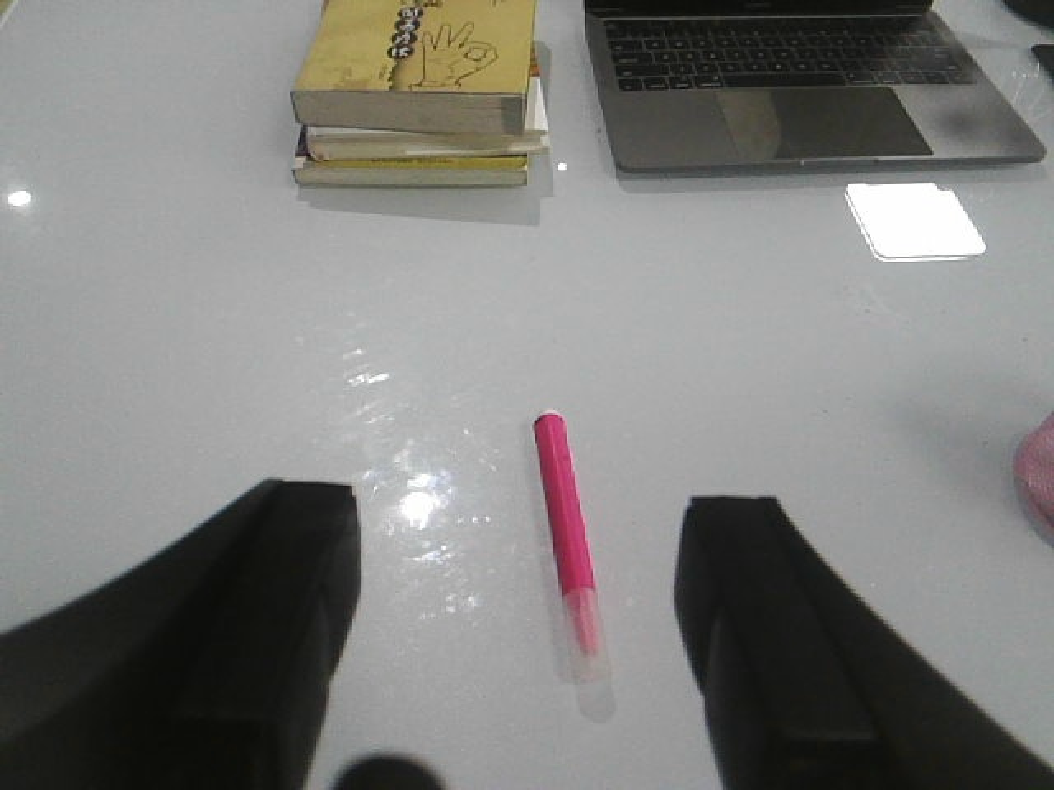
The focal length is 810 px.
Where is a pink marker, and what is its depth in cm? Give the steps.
Pixel: (550, 428)
Endpoints: (549, 411), (592, 680)
Size in pixels = √((592 − 549)² + (680 − 411)²) = 272 px
Physical size ≈ 12.7 cm
Depth = focal length × physical size ÷ size in pixels = 810 × 12.7 ÷ 272 = 37.8 cm
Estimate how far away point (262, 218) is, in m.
0.52
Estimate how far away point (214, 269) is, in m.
0.48
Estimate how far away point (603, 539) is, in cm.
37.7
